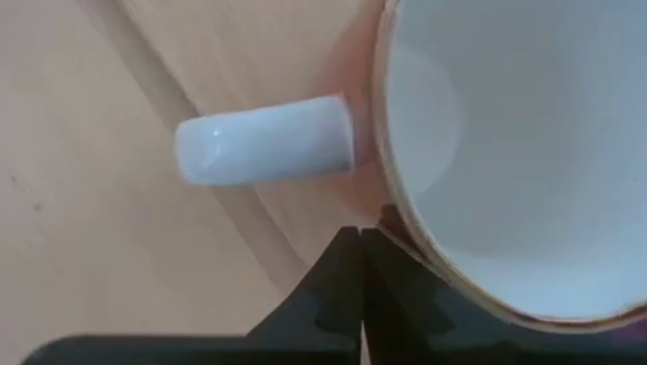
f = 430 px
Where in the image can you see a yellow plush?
not in this picture
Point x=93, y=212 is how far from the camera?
roughly 219 mm
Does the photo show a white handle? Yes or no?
yes
